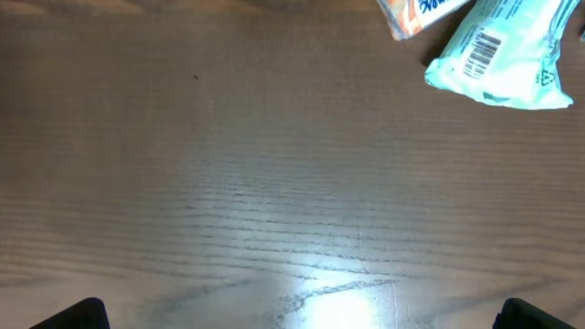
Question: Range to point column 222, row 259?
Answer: Point column 222, row 259 appears at a camera distance of 28.7 centimeters.

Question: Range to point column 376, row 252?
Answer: Point column 376, row 252 appears at a camera distance of 28.2 centimeters.

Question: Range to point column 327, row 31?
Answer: Point column 327, row 31 appears at a camera distance of 25.2 centimeters.

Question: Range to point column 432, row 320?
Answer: Point column 432, row 320 appears at a camera distance of 29.2 centimeters.

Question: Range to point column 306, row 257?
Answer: Point column 306, row 257 appears at a camera distance of 28.4 centimeters.

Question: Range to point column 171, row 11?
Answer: Point column 171, row 11 appears at a camera distance of 25.2 centimeters.

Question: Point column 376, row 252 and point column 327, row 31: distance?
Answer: The direct distance between point column 376, row 252 and point column 327, row 31 works out to 15.3 centimeters.

